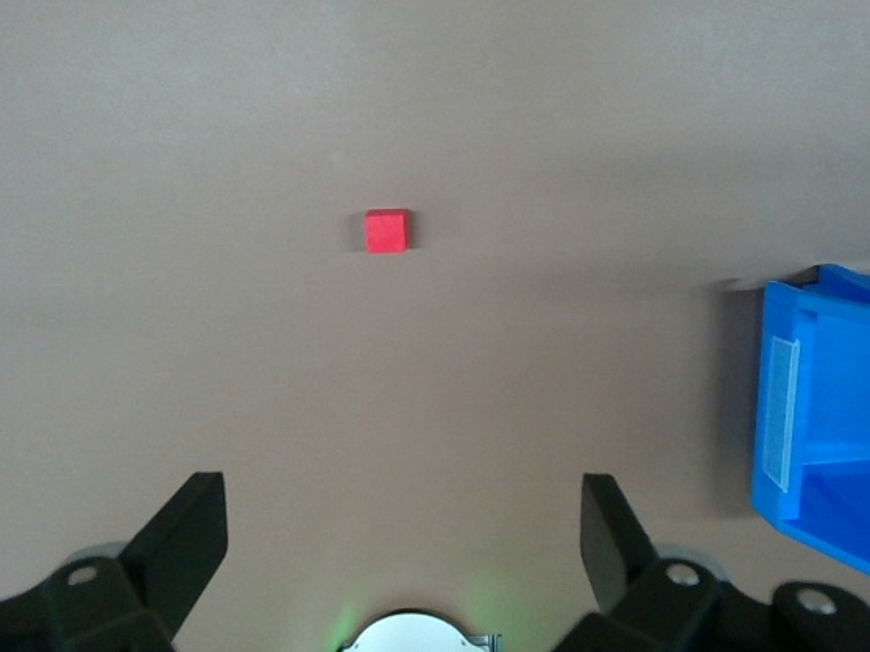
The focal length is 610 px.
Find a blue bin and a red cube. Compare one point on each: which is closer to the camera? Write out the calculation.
Blue bin: at (845, 456), depth ≈ 63.0 cm
Red cube: at (387, 237), depth ≈ 54.7 cm
Comparison: 54.7 < 63.0
Closer to the camera: red cube
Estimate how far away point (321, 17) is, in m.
0.529
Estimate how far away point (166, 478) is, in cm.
65.2
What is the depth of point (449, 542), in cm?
66.9
